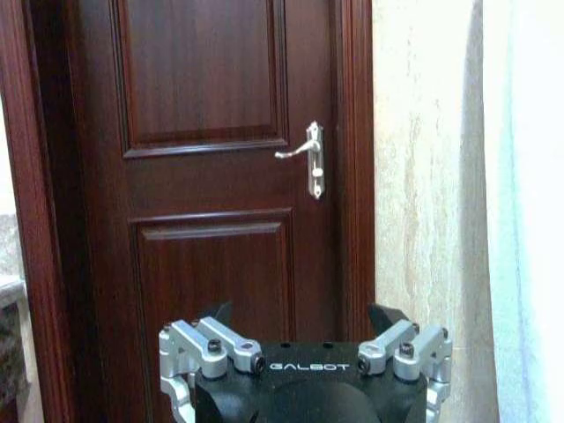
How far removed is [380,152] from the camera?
0.653 metres

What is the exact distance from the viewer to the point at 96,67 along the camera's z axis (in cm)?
74.0

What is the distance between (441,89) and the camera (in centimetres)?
63.8

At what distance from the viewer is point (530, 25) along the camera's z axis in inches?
24.09

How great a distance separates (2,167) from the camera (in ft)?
2.213

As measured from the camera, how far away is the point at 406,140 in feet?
2.130

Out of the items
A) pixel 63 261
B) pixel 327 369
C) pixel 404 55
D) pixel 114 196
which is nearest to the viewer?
pixel 327 369

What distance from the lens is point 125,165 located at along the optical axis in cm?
76.5

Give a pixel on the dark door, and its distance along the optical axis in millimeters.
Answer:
[221, 177], 766 millimeters

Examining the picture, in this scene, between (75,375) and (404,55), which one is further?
(75,375)

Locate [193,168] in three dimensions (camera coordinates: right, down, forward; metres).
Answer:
(-0.248, -0.089, 0.766)

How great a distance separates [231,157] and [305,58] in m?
0.270

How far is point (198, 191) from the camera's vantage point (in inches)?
30.35

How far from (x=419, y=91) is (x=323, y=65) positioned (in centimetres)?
23.5

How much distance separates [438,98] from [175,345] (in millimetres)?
677

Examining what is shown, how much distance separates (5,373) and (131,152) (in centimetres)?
47.1

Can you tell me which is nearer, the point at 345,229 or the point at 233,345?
the point at 233,345

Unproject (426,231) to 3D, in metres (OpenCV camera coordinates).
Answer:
(0.326, 0.032, 0.665)
